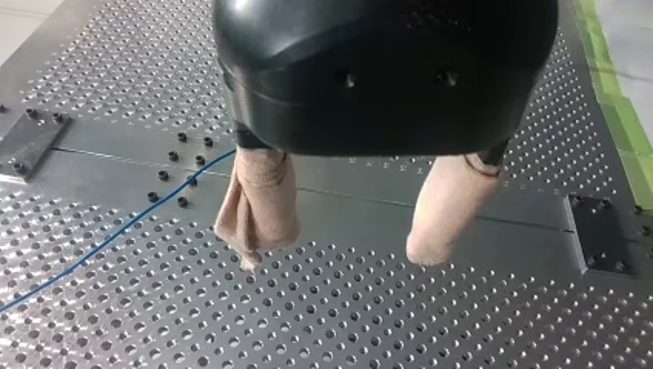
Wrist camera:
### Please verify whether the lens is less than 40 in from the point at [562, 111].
Yes.

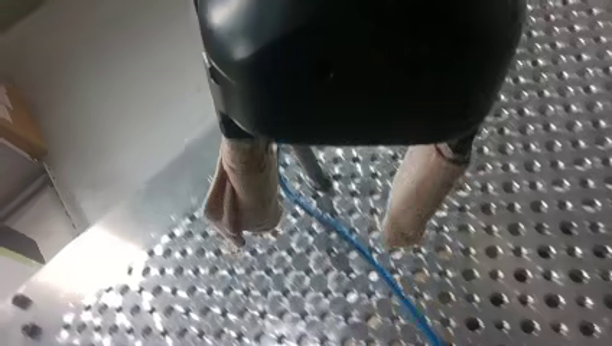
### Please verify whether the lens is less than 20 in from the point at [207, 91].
No.

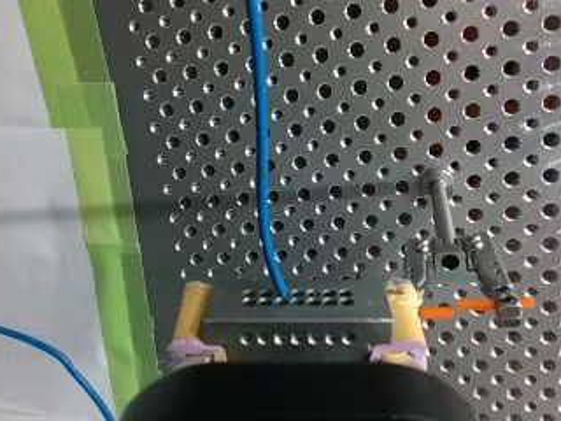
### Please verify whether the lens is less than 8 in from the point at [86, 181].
No.

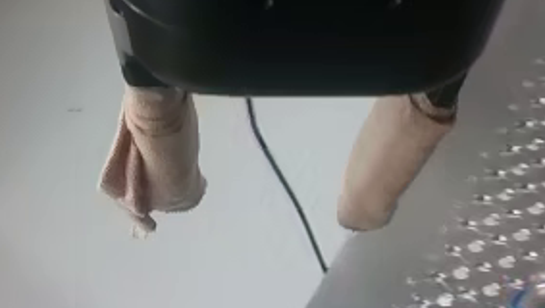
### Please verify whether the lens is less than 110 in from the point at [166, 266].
Yes.

